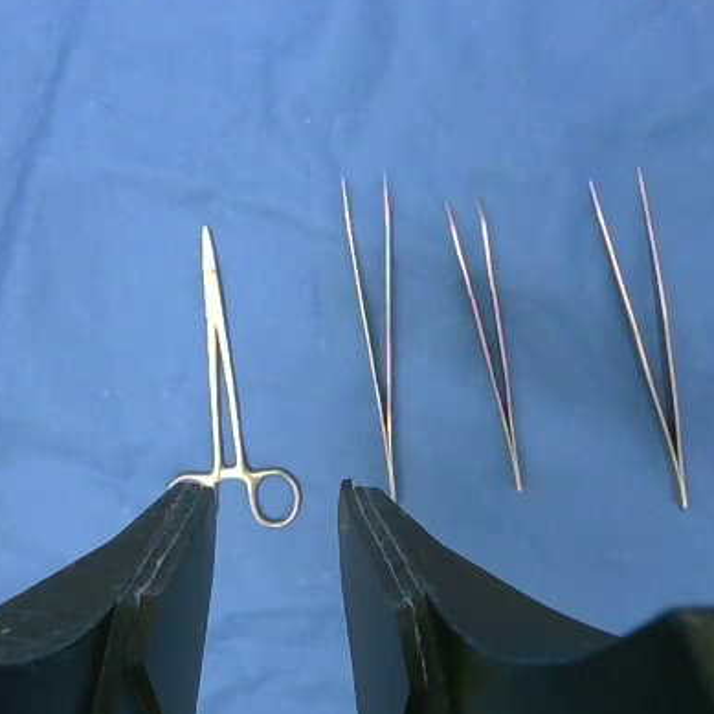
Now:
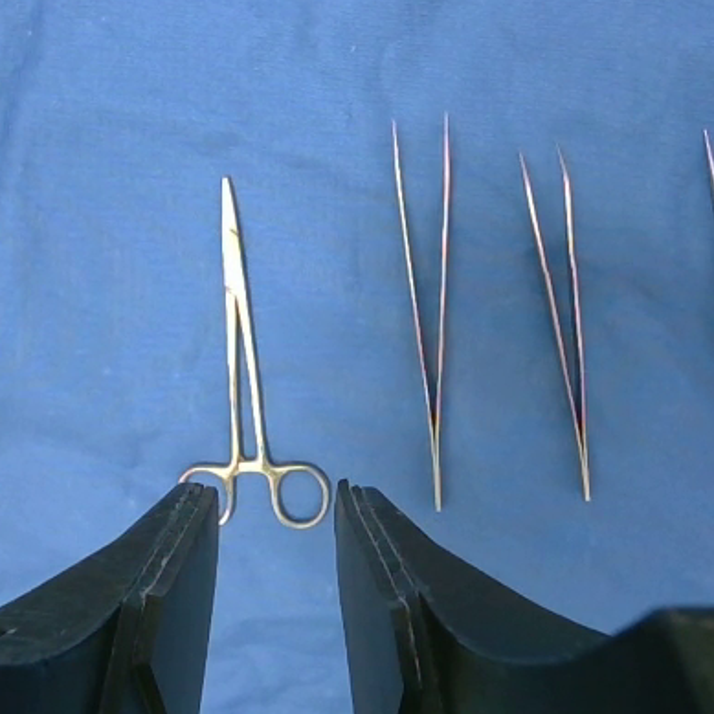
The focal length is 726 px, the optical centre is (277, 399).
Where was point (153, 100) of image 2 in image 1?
[144, 163]
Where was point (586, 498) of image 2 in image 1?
[518, 489]
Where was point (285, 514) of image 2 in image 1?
[262, 515]
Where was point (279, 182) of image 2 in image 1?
[250, 229]
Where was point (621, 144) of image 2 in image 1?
[525, 192]
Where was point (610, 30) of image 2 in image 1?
[510, 104]
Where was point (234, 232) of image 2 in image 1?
[213, 271]
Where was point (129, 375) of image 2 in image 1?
[124, 395]
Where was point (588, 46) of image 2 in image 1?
[494, 117]
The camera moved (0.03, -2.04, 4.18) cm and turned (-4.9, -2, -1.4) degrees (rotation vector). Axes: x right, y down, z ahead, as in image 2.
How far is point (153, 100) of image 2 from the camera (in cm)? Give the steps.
Match in image 1: (144, 163)
Lens distortion: small
Corrected for the turn = (144, 163) rotated by (4.9, 2, 1.4) degrees = (173, 91)
Shift in x = 173 − 153 = 20 px
Pixels from centre = 173 − 277 = -104 px
Depth = (focal length × move right − pixels from centre × move ahead) / shift = (726 × 0.03 − (-104) × 4.18) / 20 = (21.78 − (-434.72)) / 20 = 456.5 / 20 = 22.8 cm
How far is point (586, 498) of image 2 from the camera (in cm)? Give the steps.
Match in image 1: (518, 489)
Lens distortion: small
Corrected for the turn = (518, 489) rotated by (4.9, 2, 1.4) degrees = (543, 433)
Shift in y = 433 − 498 = -65 px
Pixels from centre = 433 − 399 = 34 px
Depth = (focal length × move down − pixels from centre × move ahead) / shift = (726 × (-2.04) − 34 × 4.18) / (-65) = (-1481.04 − 142.12) / (-65) = -1623.16 / (-65) = 25.0 cm
